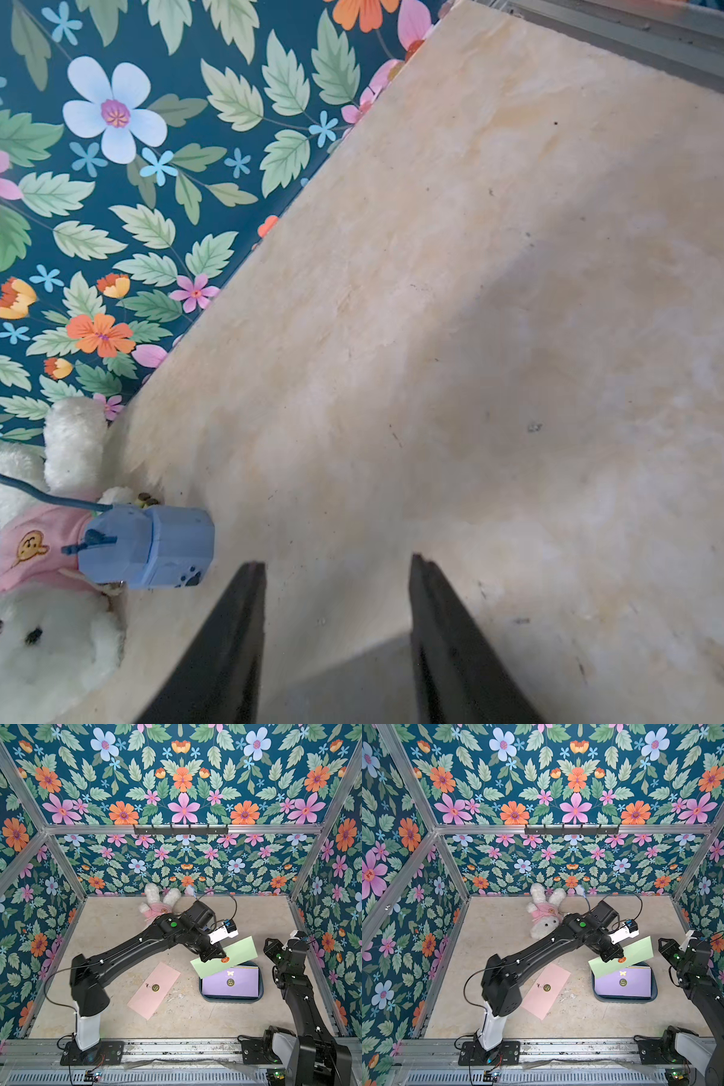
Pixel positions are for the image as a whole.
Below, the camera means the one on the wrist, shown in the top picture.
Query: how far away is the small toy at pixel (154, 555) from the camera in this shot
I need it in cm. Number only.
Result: 31
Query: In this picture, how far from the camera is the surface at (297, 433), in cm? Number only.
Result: 34
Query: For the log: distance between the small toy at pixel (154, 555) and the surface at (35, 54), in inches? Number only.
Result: 16
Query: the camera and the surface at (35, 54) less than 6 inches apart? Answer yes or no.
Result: No
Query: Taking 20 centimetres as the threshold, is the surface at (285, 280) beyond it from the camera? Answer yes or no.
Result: Yes
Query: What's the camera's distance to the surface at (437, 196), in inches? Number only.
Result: 13
